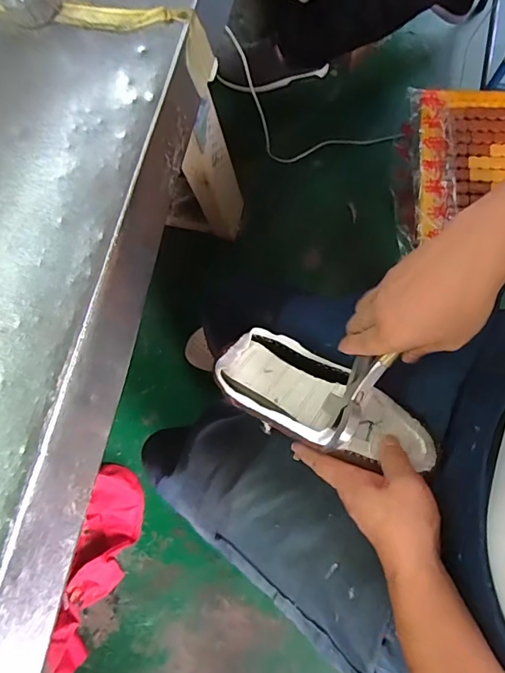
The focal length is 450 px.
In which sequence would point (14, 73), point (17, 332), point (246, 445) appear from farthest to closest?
point (246, 445) → point (14, 73) → point (17, 332)

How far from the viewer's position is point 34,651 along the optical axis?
12.34 inches

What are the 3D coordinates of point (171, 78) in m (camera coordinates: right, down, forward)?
(-0.061, -0.203, 0.372)

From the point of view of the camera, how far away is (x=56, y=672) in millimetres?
829

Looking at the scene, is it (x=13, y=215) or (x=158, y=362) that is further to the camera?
(x=158, y=362)

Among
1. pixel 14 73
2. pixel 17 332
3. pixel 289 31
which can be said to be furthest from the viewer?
pixel 289 31

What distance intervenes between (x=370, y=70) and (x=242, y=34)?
1.151 ft

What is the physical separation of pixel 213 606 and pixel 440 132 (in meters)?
0.918

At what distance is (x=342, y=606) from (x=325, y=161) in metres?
0.928

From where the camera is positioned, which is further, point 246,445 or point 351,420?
point 246,445

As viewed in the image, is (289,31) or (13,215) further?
(289,31)

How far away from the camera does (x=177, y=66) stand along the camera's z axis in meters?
0.376

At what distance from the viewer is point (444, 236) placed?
0.315 meters

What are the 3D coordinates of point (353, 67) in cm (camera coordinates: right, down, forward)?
(25.1, -65.4, 110.4)

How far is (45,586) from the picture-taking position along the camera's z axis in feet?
1.050

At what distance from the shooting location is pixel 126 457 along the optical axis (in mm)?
978

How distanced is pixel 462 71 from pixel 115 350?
1.184m

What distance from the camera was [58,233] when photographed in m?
0.355

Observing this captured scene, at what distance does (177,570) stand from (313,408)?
676 millimetres

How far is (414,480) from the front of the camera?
0.352 metres

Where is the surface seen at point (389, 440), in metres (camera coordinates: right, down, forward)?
(0.126, 0.095, 0.398)

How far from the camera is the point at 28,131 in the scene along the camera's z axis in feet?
1.238

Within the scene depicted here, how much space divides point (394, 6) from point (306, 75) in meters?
0.321
